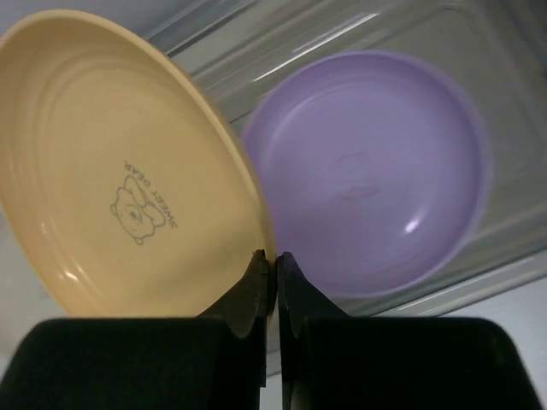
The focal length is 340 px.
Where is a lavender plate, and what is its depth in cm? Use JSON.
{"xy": [367, 145], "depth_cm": 27.3}
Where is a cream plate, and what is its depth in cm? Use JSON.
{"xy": [133, 202], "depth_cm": 18.2}
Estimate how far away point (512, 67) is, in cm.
30.6
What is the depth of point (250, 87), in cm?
36.6
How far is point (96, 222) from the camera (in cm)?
20.1
